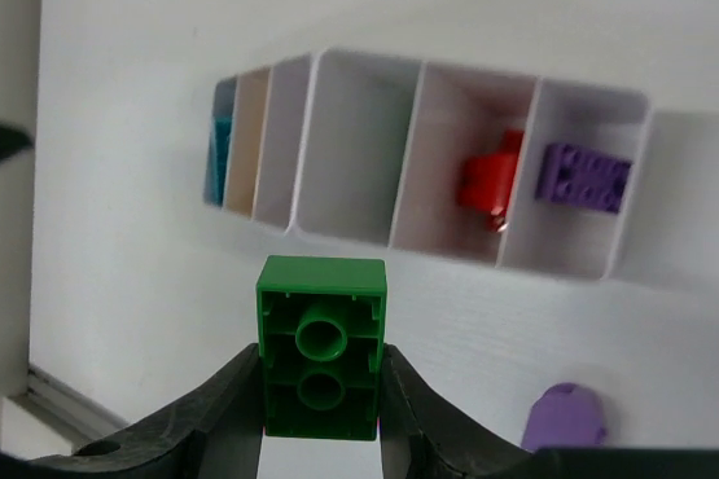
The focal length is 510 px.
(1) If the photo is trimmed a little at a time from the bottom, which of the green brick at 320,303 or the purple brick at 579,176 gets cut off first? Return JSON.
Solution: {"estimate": "the green brick"}
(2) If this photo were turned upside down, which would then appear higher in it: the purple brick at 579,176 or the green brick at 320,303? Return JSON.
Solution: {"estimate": "the green brick"}
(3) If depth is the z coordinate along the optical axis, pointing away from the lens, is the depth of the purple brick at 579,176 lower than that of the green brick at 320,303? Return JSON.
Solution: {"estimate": "no"}
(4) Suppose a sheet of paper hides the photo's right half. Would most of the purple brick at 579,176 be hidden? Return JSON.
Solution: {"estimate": "yes"}
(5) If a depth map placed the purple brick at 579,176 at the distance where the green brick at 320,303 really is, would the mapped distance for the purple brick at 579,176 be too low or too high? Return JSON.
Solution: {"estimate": "too low"}
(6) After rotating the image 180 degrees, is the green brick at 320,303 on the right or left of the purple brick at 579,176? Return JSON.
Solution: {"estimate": "right"}
